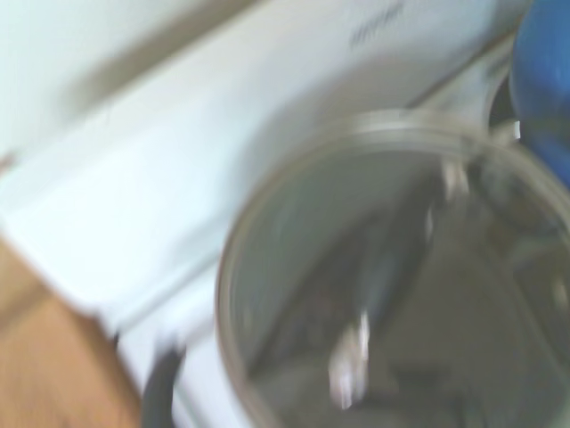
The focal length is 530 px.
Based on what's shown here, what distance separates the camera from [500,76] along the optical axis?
39.7 centimetres

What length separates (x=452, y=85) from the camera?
39.7cm

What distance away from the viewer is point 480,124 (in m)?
0.379
